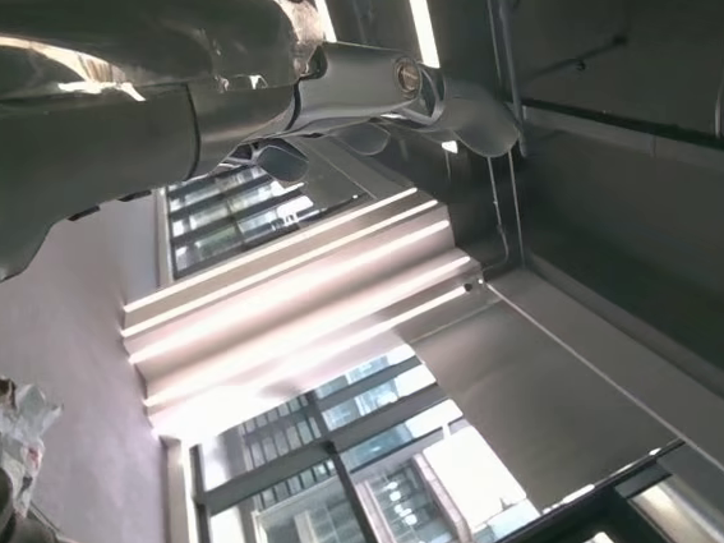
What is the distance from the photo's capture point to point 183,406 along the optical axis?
151.07 inches

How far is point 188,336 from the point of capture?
395.3cm

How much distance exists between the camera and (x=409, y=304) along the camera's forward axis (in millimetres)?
4187

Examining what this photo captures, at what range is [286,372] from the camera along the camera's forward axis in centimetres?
401.3
